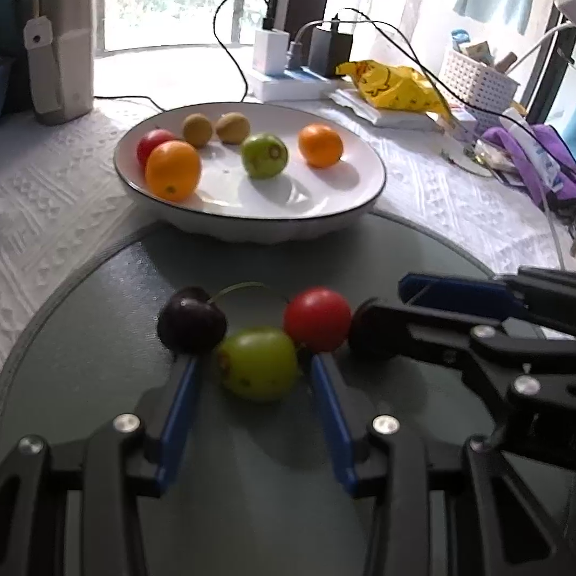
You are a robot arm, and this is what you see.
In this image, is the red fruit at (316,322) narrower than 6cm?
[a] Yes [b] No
a
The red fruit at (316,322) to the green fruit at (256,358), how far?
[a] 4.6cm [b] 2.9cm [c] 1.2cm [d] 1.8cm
b
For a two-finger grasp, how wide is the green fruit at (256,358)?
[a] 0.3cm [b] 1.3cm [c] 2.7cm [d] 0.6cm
c
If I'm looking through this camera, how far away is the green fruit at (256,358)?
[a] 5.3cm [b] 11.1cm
b
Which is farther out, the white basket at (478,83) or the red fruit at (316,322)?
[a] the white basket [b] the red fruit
a
